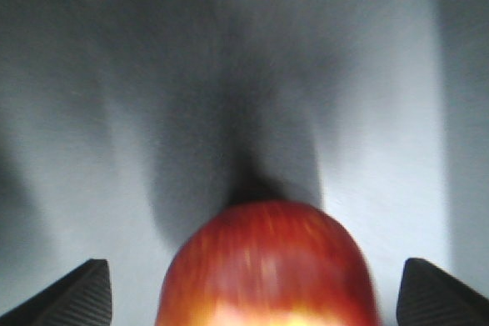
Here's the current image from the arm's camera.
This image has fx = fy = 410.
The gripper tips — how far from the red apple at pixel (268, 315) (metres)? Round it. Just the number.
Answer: 0.02
